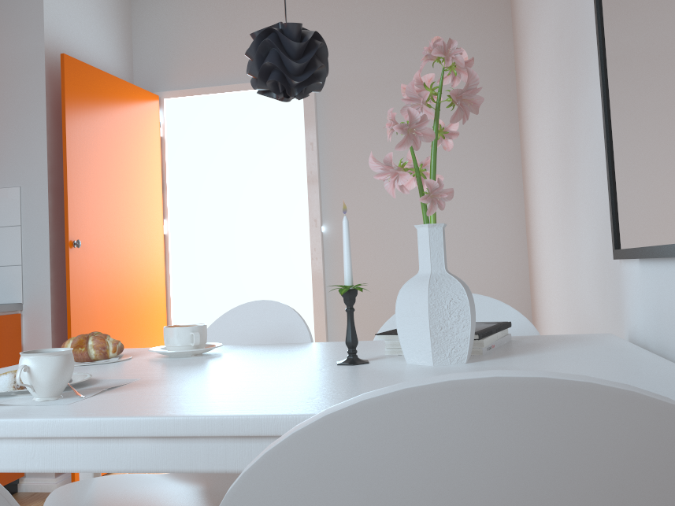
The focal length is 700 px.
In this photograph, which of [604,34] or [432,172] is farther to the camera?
[604,34]

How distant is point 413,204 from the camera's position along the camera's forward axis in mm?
3865

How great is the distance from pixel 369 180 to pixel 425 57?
8.84ft

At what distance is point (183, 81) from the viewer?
13.5 feet

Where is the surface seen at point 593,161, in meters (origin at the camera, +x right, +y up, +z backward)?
(0.65, 0.23, -1.76)

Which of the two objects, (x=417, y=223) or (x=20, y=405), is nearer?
(x=20, y=405)

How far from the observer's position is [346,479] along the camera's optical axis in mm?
468

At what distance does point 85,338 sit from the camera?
4.81ft

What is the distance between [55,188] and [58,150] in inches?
7.5

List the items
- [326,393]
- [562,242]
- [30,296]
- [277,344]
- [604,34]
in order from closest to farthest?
[326,393]
[604,34]
[277,344]
[562,242]
[30,296]

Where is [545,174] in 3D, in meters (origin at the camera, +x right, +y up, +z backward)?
(0.82, 0.31, -2.76)

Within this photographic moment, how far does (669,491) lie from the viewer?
45 centimetres

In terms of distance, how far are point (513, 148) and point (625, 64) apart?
2496mm

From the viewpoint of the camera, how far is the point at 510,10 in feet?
12.4

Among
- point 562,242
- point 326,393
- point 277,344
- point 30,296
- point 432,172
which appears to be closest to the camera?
point 326,393

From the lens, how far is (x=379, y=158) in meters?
3.90

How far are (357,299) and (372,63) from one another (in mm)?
1338

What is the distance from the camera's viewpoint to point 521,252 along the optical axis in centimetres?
376

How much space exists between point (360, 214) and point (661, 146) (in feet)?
9.25

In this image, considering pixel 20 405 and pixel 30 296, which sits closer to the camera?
pixel 20 405

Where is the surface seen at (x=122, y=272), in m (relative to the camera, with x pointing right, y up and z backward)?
(-1.12, -0.10, -3.63)

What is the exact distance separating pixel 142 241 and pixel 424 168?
287 cm

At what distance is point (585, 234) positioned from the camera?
1945 millimetres
